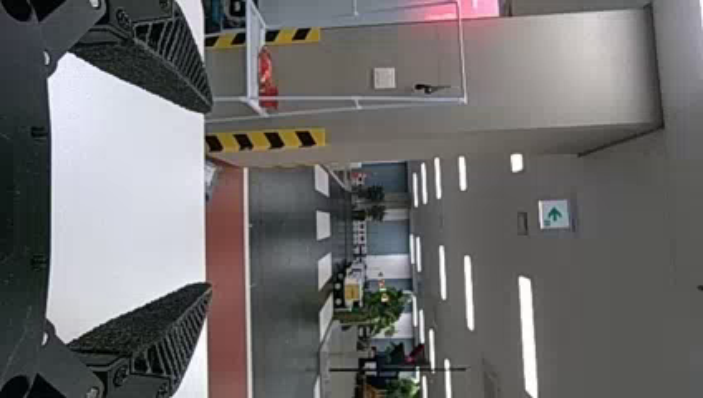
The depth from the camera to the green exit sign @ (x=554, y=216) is 2.89 m.
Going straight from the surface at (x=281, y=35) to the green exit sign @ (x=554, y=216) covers 2.47 m.
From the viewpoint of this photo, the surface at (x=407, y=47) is 2.11 m away.
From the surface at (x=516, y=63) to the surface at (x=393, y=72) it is 0.70 m.
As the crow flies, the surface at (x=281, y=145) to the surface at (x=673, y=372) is 2.58 m.
